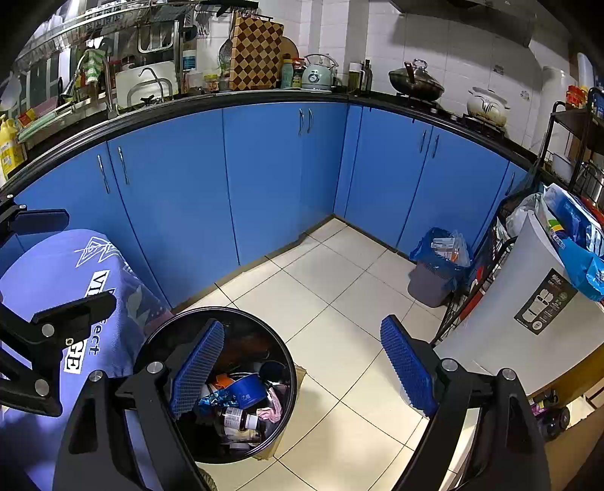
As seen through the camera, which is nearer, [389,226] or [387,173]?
[387,173]

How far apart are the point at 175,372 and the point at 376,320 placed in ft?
3.103

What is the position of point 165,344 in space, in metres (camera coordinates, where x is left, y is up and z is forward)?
(0.202, -0.132, 0.281)

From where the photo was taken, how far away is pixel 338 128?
103.4 cm

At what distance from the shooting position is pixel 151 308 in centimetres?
32.2

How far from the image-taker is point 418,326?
2.908 feet

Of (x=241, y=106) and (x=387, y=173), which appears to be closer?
(x=241, y=106)

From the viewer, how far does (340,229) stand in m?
1.391

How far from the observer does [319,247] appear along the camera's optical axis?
125.0 centimetres

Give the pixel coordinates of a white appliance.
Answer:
(529, 314)

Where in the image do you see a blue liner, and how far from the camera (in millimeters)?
(438, 264), 824 millimeters

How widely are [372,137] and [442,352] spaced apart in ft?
3.237

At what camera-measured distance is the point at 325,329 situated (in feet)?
2.862

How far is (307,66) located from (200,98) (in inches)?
37.41

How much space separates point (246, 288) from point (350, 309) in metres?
0.465

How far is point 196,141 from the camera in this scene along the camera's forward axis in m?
0.586

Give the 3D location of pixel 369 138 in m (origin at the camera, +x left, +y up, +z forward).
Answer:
(-0.336, 0.586, 1.022)

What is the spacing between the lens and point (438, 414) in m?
0.049

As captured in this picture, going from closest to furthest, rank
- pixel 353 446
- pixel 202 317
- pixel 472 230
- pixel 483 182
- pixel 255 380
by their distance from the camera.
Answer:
pixel 202 317
pixel 255 380
pixel 353 446
pixel 483 182
pixel 472 230
